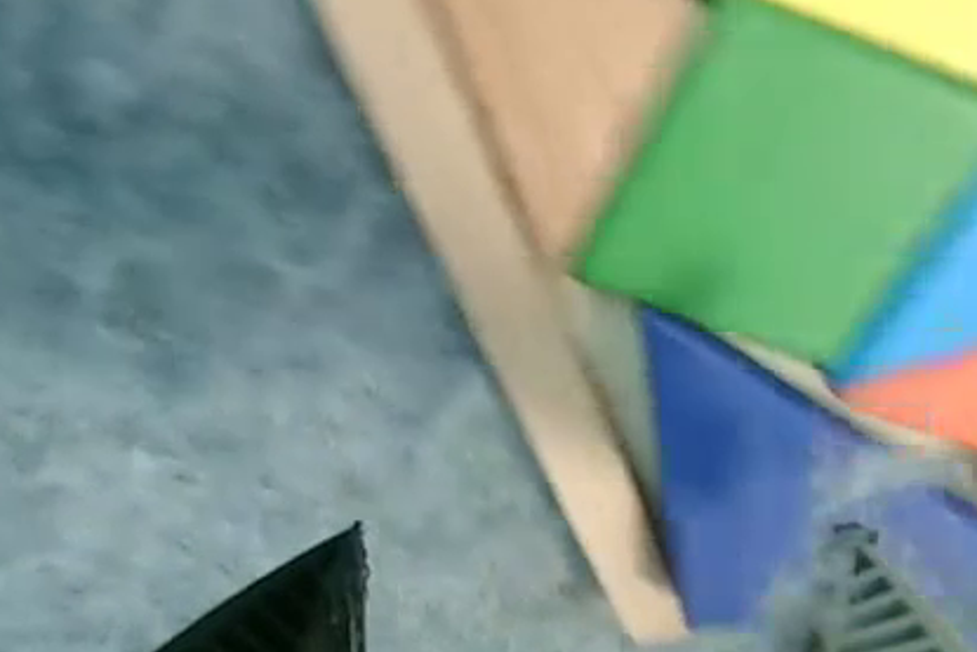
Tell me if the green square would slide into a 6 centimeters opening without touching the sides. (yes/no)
Yes.

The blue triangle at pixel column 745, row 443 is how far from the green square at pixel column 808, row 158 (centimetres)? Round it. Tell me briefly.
Approximately 4 centimeters.

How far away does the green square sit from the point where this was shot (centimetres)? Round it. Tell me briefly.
11 centimeters or so.

